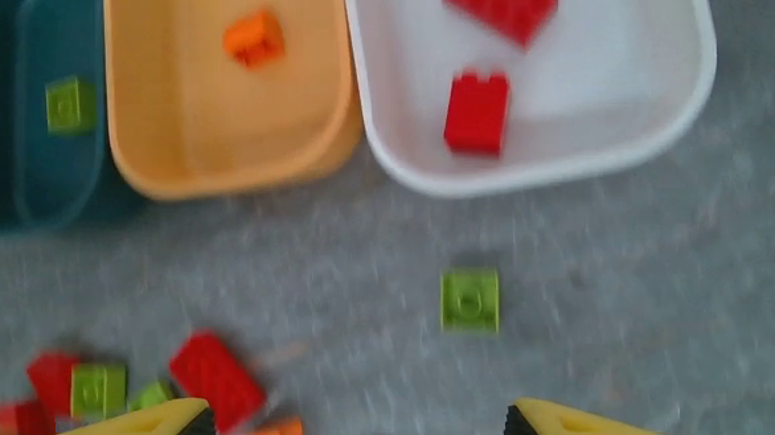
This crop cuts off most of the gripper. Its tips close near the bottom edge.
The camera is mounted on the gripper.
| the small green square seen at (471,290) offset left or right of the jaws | right 6 cm |
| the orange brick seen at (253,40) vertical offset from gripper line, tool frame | up 3 cm |
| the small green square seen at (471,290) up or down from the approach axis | down |
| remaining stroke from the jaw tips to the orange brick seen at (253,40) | 29 cm |
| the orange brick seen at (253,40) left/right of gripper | left |
